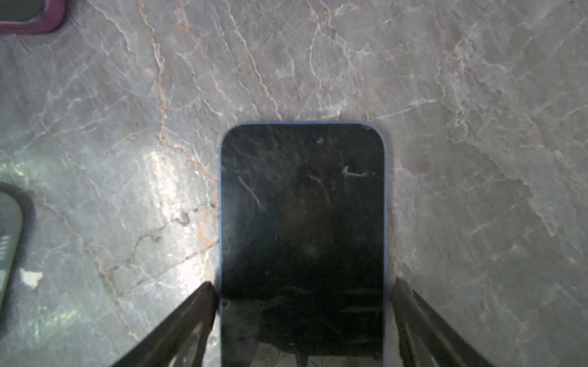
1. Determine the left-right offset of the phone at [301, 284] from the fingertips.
right 0.1 cm
